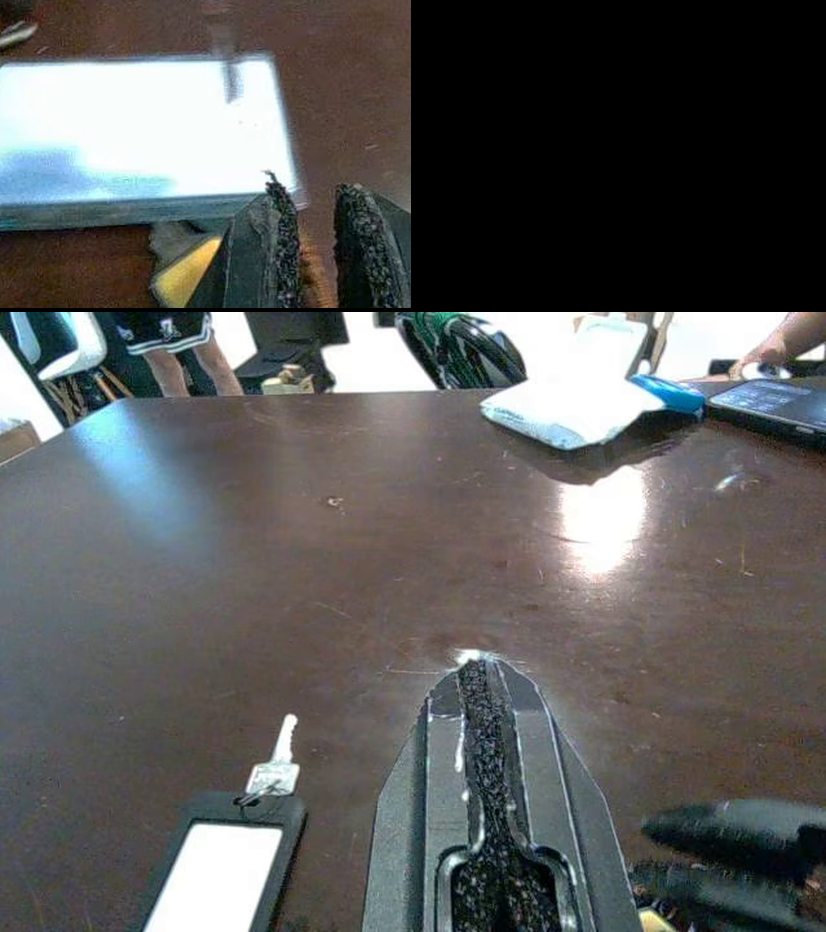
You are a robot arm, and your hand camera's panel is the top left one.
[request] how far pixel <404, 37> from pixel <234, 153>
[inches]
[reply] roughly 2.8 inches
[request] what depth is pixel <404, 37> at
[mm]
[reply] roughly 169 millimeters
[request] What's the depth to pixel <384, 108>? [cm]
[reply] roughly 15.4 centimeters
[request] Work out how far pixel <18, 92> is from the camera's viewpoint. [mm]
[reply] roughly 158 millimeters
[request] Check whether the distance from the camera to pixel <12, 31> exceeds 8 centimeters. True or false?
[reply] true
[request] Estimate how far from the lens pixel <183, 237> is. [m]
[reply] roughly 0.137 meters
